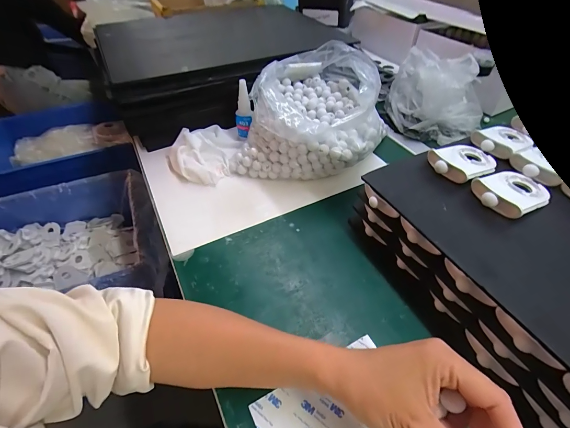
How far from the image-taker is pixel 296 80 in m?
0.573

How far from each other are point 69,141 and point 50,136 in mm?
62

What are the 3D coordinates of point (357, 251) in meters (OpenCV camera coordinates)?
(0.098, 0.051, 0.399)

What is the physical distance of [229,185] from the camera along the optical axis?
0.489 meters

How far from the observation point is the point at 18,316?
0.198m

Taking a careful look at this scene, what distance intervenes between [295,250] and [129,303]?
0.661ft

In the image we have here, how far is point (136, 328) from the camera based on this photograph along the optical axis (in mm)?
259

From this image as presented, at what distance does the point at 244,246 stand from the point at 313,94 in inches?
12.48

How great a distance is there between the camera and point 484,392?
18.6 centimetres

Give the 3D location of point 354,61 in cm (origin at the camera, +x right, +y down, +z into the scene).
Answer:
(11.1, -24.4, 47.4)

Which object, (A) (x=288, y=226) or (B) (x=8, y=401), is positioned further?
(A) (x=288, y=226)

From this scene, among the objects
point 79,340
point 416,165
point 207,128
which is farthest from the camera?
point 207,128

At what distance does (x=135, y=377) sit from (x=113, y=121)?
1.216 metres

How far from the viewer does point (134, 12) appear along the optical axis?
3.102 feet

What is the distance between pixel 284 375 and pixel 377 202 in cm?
21.5

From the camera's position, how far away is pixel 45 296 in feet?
0.761

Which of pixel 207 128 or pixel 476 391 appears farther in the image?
pixel 207 128

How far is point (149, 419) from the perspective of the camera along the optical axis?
0.411 metres

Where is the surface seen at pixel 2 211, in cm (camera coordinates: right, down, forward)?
(-80.7, -0.7, 84.3)

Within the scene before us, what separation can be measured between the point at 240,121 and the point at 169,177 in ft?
0.539

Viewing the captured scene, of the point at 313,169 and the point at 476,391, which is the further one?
the point at 313,169

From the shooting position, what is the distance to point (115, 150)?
1.024m

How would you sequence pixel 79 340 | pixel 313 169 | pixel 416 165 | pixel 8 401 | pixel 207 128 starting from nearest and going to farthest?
pixel 8 401 → pixel 79 340 → pixel 416 165 → pixel 313 169 → pixel 207 128
